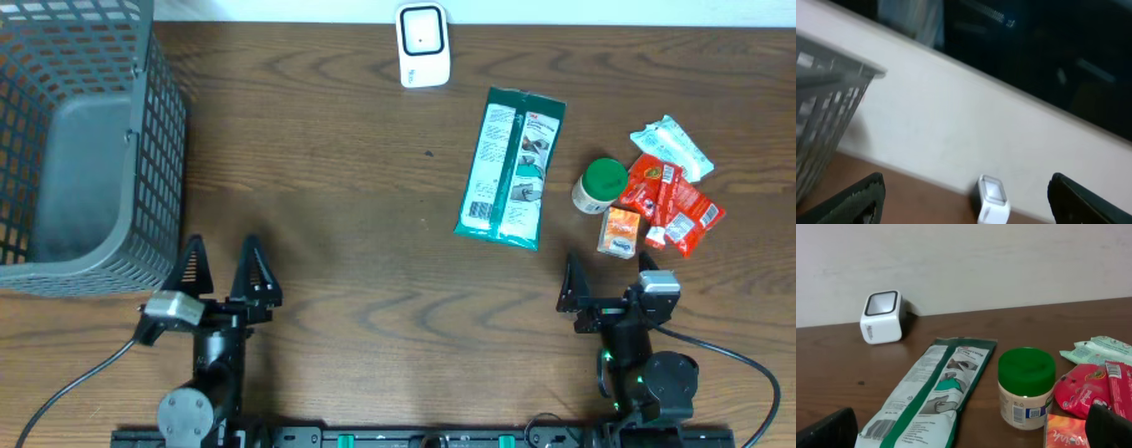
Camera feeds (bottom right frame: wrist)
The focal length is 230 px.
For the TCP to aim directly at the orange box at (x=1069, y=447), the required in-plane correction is 10.0 cm right and 11.4 cm down.
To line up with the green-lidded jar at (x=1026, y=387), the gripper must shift right.
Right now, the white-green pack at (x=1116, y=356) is 33.2 cm from the gripper tips.
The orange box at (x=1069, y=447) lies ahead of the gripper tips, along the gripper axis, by 9.0 cm.
